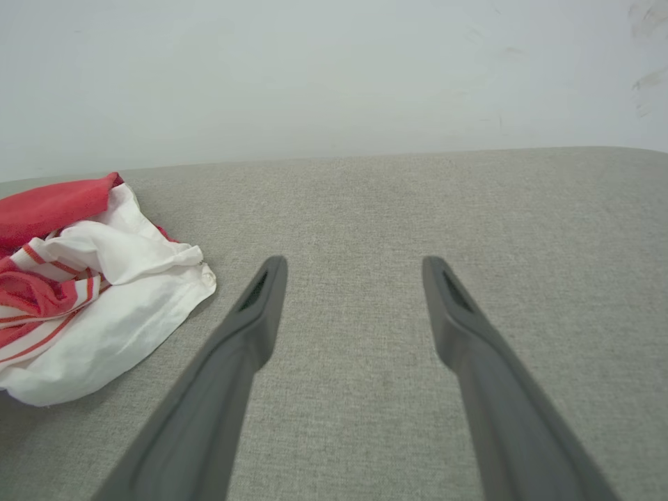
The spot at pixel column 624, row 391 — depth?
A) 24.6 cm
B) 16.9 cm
B
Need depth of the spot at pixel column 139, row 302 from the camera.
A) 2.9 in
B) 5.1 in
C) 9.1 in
C
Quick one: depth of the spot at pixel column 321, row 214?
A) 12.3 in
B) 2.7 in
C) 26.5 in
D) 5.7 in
A
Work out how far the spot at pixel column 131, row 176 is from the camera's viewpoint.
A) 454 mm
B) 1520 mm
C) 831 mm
A
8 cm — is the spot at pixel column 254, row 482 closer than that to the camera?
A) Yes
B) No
B
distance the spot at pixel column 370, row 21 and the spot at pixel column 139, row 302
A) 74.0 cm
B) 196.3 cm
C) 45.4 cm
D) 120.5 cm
C
